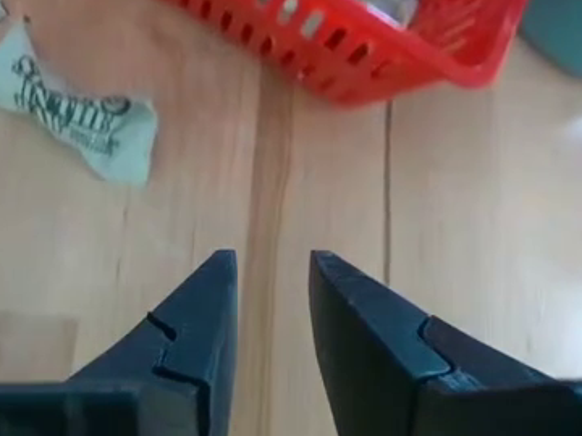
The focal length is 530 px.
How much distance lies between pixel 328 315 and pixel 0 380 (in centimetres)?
8.9

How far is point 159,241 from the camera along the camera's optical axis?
0.482 ft

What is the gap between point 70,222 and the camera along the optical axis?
140 millimetres

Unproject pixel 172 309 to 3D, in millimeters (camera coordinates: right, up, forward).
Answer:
(-17, -13, 77)

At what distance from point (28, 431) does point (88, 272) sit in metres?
0.112

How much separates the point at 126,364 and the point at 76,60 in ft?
0.384

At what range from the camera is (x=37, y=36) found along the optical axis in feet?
0.481

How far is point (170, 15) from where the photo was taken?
16.1 cm

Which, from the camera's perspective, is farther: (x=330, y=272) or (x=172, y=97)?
(x=172, y=97)

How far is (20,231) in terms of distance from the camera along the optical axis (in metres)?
0.136

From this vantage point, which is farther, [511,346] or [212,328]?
[511,346]

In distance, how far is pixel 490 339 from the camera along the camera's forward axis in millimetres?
174

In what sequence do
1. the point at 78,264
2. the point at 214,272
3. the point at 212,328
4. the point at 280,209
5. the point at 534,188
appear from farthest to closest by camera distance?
the point at 534,188, the point at 280,209, the point at 78,264, the point at 214,272, the point at 212,328

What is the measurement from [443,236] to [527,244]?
0.032 metres

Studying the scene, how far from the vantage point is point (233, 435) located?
14.4 cm

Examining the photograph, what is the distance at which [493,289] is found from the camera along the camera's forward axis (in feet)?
0.585

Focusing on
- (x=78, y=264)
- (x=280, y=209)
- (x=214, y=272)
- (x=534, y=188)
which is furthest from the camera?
(x=534, y=188)

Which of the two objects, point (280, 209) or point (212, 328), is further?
point (280, 209)

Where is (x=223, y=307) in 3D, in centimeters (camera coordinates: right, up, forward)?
(-1.0, -1.3, 7.9)

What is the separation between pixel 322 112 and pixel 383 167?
0.088 feet

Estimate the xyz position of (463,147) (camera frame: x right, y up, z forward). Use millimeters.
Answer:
(58, 24, 186)

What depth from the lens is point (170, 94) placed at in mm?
156
